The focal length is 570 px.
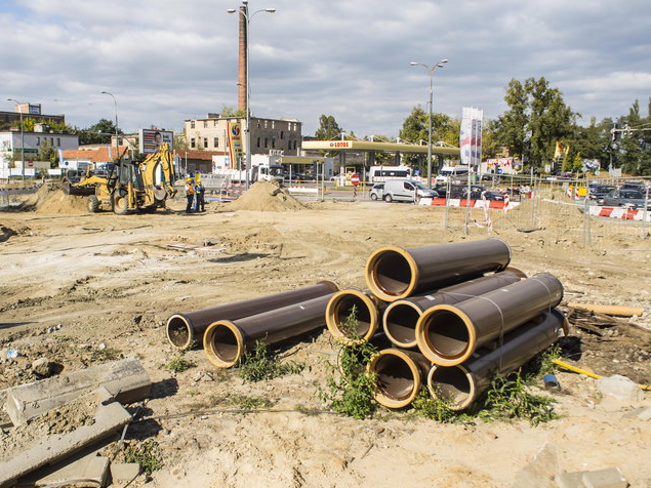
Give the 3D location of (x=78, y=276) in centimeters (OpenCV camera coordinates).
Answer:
(-538, 70, 1222)

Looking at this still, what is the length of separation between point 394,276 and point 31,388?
13.5ft

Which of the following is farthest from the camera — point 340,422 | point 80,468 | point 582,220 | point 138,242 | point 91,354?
point 582,220

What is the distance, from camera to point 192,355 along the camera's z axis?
24.8ft

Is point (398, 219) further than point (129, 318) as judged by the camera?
Yes

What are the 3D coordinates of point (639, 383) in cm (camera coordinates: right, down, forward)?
(379, 169, 704)

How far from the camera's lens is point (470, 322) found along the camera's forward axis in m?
5.48

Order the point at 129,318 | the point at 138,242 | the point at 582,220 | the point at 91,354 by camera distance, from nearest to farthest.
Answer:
1. the point at 91,354
2. the point at 129,318
3. the point at 138,242
4. the point at 582,220

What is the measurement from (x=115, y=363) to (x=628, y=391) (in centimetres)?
572

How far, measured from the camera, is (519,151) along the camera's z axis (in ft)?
156

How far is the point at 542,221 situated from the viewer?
22929mm

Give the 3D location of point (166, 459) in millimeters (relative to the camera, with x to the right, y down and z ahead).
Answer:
(-1439, 1953, 5114)

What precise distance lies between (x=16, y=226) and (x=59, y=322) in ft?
46.6

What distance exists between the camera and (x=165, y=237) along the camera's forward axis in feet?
59.9

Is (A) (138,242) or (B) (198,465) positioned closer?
(B) (198,465)

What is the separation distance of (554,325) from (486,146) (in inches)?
2847

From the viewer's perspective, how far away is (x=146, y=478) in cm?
486

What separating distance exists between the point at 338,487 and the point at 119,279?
8835 mm

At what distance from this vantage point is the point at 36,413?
5254mm

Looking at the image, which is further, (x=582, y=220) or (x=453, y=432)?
(x=582, y=220)

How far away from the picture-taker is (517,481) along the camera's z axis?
14.6 feet

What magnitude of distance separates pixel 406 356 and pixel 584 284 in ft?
26.8

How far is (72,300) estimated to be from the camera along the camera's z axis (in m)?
10.3
